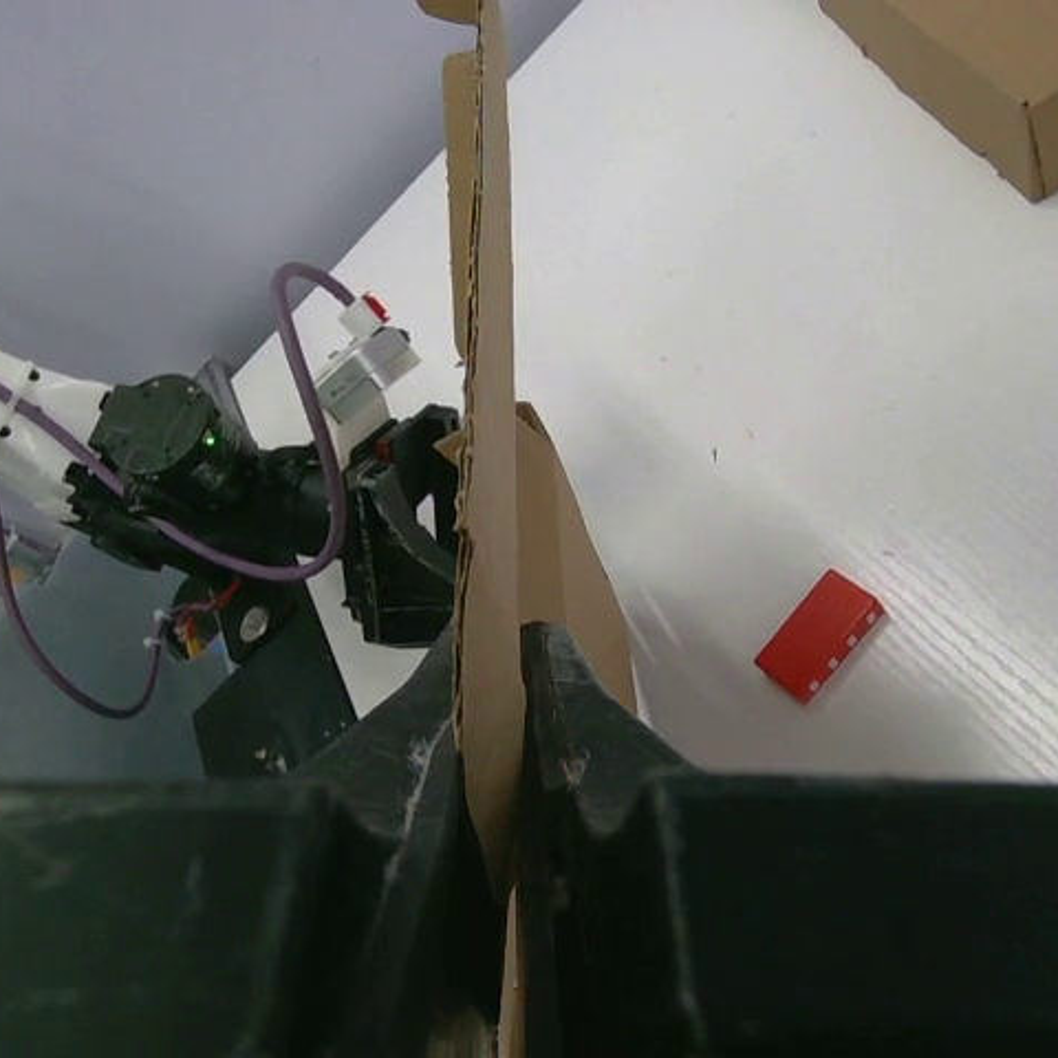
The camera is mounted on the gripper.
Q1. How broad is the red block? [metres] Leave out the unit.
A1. 0.031

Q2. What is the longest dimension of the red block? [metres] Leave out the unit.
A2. 0.057

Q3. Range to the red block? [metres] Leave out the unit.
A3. 0.396

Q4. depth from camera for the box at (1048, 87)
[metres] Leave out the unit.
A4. 0.393

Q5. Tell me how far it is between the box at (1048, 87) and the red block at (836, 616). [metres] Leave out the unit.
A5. 0.262

